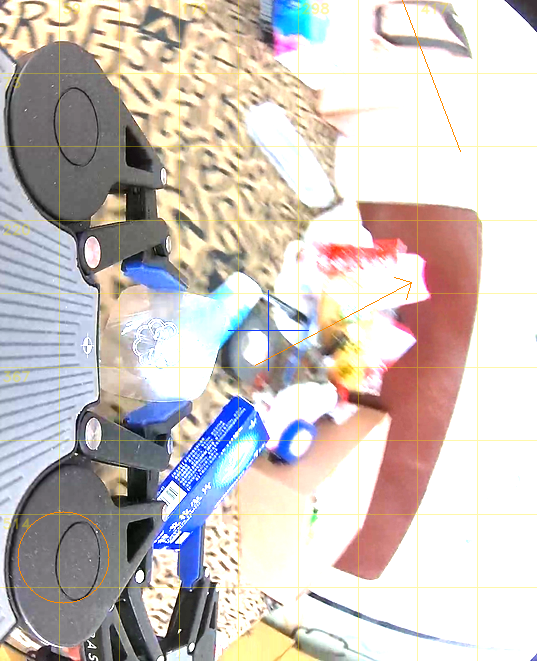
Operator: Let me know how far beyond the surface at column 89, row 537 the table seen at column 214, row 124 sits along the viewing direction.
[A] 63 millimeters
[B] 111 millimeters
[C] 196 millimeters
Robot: C
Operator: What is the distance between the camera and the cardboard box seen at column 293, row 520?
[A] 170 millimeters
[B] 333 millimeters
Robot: B
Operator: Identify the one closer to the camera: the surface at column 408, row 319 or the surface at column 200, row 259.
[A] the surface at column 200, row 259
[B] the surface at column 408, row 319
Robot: A
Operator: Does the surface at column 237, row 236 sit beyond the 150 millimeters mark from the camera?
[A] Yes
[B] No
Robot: A
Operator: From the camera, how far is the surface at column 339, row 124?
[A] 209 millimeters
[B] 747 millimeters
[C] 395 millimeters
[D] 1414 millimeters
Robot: C
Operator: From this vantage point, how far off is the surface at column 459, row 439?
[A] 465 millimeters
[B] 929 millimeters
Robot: A
